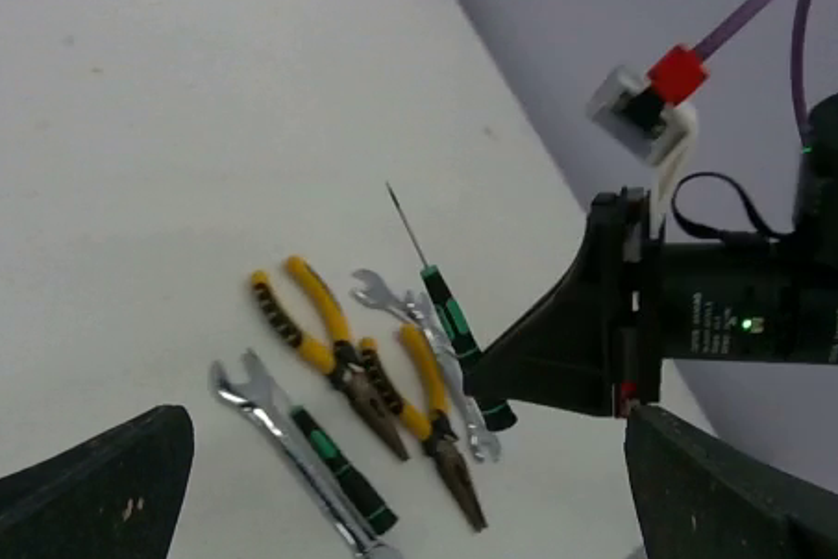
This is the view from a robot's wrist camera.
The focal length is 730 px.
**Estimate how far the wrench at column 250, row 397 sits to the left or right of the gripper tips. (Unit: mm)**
I'd say 107 mm left.

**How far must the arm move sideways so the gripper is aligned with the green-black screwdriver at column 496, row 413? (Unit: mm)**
About 41 mm right.

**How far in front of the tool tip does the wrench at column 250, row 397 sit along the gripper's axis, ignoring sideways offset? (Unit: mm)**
Around 174 mm forward.

